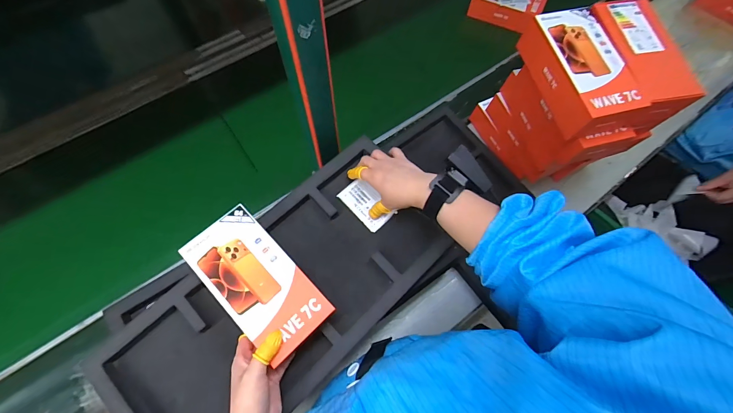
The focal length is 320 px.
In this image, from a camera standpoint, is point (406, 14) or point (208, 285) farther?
point (406, 14)

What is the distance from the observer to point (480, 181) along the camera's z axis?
40.9cm

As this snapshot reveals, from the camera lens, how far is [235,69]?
1.281m

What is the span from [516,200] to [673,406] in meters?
0.227

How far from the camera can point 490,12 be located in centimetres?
84.4

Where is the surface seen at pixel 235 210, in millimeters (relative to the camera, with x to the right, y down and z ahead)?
(-165, 6, 404)

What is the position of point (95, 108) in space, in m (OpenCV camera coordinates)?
(-0.639, -0.231, 0.752)

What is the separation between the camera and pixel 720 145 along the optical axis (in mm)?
832

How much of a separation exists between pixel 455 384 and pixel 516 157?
52.7cm

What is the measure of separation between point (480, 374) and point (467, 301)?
396mm

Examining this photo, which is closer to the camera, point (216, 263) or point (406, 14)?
point (216, 263)

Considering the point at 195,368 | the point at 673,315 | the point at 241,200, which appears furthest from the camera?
the point at 241,200

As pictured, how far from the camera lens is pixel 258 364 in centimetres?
33.3

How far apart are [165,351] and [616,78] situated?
0.691m

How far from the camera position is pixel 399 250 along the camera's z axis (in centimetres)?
47.0

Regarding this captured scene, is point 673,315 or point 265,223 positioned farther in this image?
point 265,223

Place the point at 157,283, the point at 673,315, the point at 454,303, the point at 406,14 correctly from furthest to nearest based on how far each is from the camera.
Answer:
the point at 406,14
the point at 454,303
the point at 157,283
the point at 673,315

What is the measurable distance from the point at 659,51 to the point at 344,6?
0.726 m

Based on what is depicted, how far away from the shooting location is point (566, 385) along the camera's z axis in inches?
7.00

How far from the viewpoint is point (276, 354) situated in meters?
0.351

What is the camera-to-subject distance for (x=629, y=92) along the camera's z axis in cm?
41.8

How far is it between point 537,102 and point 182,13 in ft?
3.921

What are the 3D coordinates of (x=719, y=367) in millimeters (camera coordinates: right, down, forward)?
(179, 81, 161)
